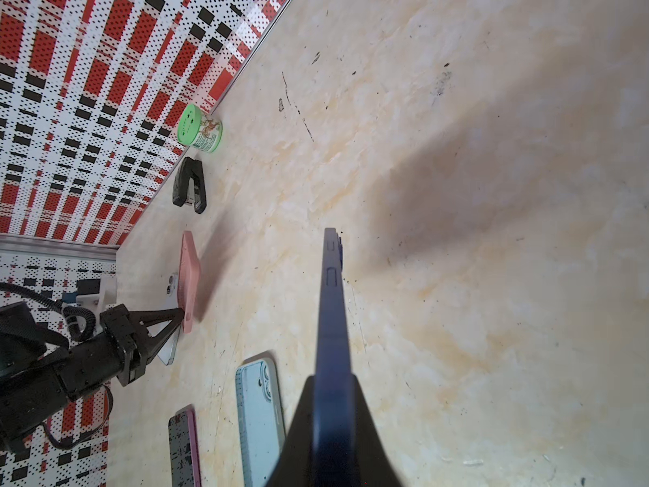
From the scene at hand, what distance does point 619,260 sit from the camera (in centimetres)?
15.5

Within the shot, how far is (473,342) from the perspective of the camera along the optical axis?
0.645 feet

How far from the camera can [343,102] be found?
0.312 meters

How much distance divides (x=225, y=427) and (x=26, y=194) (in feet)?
2.279

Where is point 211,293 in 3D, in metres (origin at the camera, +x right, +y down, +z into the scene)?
(-0.182, 0.074, 0.442)

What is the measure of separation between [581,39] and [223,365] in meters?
0.478

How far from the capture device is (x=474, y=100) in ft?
0.718

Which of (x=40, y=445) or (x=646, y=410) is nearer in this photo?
(x=646, y=410)

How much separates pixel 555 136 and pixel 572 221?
0.056 meters

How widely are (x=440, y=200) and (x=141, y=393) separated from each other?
2.150ft

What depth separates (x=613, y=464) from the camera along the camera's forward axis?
14.7 cm

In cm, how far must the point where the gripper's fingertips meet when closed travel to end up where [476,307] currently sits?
15.2

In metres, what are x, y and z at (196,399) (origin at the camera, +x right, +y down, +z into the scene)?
(-0.195, 0.223, 0.423)

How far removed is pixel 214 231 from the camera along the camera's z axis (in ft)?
1.520

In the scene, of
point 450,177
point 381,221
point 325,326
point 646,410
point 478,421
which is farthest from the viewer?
point 381,221

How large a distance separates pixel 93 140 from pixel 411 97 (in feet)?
2.176

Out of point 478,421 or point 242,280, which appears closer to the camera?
point 478,421

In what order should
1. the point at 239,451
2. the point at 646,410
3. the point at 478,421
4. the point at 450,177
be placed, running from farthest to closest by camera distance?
the point at 239,451
the point at 450,177
the point at 478,421
the point at 646,410

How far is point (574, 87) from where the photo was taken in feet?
0.586

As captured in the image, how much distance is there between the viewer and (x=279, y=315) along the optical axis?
0.330m

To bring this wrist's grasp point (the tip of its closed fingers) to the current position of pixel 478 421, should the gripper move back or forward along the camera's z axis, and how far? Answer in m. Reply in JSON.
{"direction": "forward", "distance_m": 0.094}

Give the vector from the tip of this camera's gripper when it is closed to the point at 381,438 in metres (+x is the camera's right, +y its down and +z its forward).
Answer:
(0.048, 0.103, 0.135)

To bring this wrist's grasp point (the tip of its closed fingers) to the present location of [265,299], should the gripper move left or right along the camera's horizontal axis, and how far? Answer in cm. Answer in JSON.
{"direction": "left", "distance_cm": 7.4}

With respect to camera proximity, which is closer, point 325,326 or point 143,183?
point 325,326

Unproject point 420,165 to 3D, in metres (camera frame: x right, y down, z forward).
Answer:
(0.085, -0.065, 0.241)

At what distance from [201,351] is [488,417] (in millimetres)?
396

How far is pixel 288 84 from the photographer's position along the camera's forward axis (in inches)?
15.26
